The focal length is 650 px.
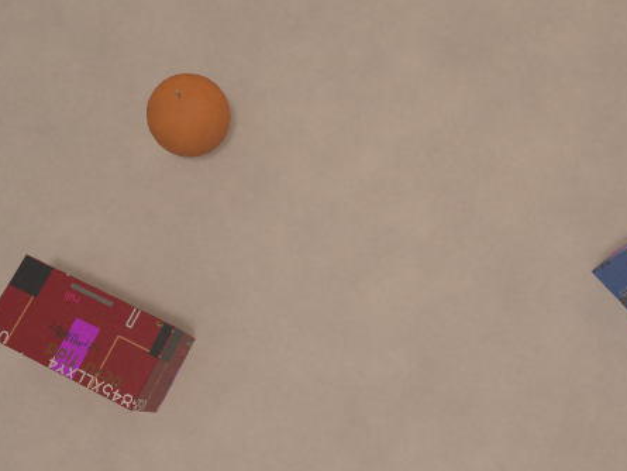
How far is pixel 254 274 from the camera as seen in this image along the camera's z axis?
0.531 metres

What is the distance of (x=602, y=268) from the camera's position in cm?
50.1

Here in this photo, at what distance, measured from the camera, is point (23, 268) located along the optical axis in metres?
0.471

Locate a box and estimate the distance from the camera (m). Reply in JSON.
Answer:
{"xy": [88, 336], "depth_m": 0.455}

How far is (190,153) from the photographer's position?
52.8 centimetres

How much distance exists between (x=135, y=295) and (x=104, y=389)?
0.339ft

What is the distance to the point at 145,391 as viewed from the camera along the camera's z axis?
1.484ft

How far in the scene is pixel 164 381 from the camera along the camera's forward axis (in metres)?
0.484

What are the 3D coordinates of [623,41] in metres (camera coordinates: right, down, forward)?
(0.275, -0.172, 0.577)

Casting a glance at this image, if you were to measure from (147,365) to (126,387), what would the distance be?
20 mm

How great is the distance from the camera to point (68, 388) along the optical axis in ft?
1.677

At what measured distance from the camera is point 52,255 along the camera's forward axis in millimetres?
543

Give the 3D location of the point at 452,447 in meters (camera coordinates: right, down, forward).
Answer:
(0.105, 0.159, 0.487)
